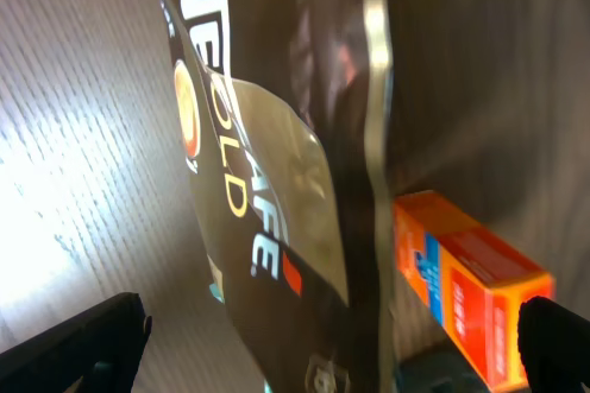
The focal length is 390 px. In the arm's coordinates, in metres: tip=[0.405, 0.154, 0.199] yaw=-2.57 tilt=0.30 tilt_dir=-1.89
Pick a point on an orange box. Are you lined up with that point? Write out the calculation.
Orange box: at (472, 278)
Spot straight below the gripper: (304, 256)
Offset right in the picture ≈ 0.101 m
Offset up in the picture ≈ -0.050 m
Picture right, in the arm's axes = (cos(yaw), sin(yaw)) = (cos(-2.57), sin(-2.57)) = (-0.841, -0.541)
Picture up, in the arm's axes = (-sin(yaw), cos(yaw)) = (0.541, -0.841)
Move = offset right × picture right + offset up × picture up = 0.101 × (-0.841, -0.541) + (-0.050) × (0.541, -0.841) = (-0.112, -0.013) m
Goal = tip + move = (0.405, 0.154) + (-0.112, -0.013) = (0.293, 0.141) m
Distance to move = √((-0.112)² + (-0.013)²) = 0.113 m
Lined up (within 0.02 m)? 0.113 ≥ 0.02, so no
